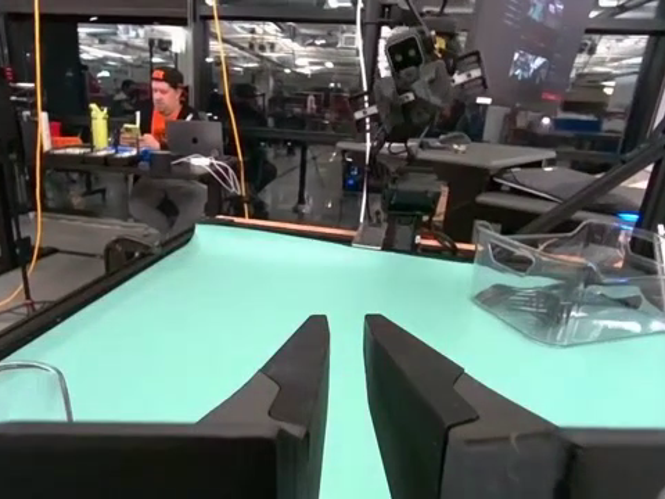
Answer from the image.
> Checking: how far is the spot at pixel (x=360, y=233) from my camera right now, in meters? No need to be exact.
About 0.84 m.
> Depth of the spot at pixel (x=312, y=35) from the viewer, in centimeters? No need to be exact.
About 337 cm.
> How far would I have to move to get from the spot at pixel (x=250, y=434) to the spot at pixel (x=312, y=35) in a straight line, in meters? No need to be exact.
About 3.71 m.
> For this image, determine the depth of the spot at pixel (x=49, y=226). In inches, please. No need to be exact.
About 137 in.
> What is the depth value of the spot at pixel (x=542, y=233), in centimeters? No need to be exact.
About 72 cm.
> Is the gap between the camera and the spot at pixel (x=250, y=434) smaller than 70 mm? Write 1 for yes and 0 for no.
1
